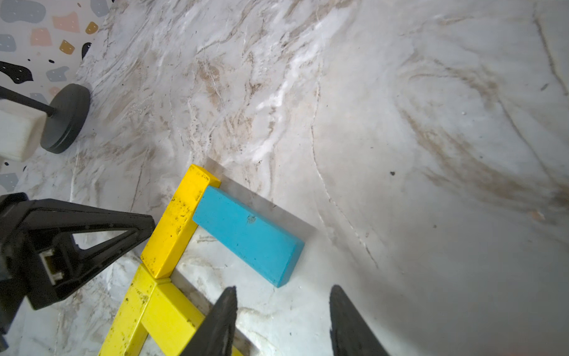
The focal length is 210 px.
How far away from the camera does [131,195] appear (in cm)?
23.5

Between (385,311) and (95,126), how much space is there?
41.4cm

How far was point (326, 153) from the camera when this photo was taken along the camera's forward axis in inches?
6.02

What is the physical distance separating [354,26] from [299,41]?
0.157 ft

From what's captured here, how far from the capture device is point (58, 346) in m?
0.223

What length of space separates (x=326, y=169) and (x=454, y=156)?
0.073 meters

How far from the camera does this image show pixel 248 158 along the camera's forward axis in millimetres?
180

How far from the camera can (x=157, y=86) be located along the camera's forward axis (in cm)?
26.8

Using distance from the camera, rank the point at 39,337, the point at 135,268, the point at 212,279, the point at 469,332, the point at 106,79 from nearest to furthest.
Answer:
the point at 469,332 → the point at 212,279 → the point at 135,268 → the point at 39,337 → the point at 106,79

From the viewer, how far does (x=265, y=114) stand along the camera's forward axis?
0.184 metres

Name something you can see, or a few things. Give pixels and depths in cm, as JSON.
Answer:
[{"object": "blue plank", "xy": [247, 235], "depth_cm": 14.6}, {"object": "black stand", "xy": [64, 118], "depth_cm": 32.3}]

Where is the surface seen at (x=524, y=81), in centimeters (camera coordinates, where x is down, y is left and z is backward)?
(-4.9, -13.1, -11.6)

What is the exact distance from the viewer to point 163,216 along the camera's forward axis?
18.4cm

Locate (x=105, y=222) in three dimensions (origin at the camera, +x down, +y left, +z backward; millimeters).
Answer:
(33, 147, -171)

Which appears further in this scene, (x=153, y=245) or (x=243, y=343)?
(x=153, y=245)

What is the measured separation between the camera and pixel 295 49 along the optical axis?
0.189 meters

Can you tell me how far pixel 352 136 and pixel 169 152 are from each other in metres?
0.188

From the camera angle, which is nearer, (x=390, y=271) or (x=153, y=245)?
(x=390, y=271)
